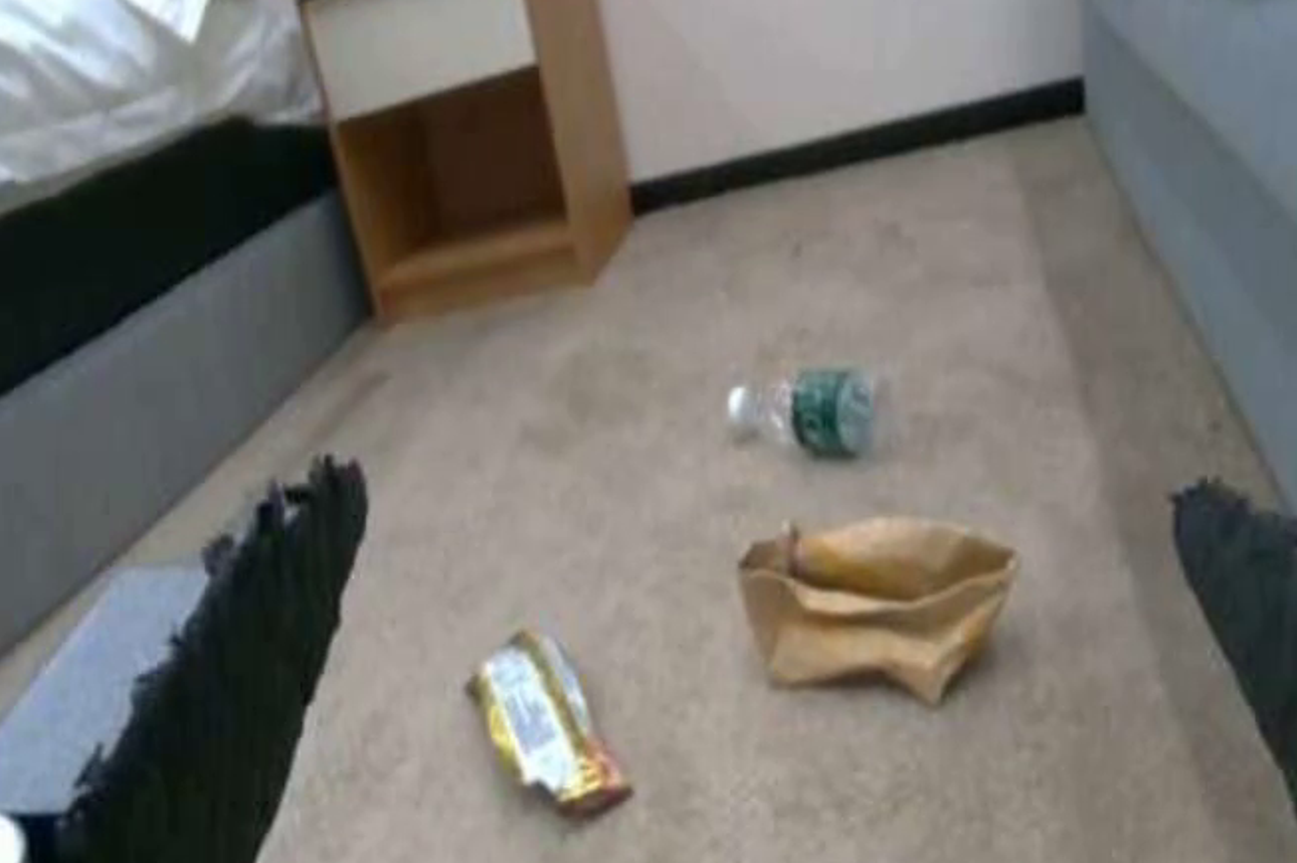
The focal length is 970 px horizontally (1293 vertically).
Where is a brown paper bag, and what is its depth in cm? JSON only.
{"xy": [898, 601], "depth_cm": 67.9}
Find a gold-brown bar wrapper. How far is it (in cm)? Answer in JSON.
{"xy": [526, 690], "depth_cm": 71.5}
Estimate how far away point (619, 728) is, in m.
0.708
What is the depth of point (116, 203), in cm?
129.3
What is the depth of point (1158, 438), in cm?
82.9
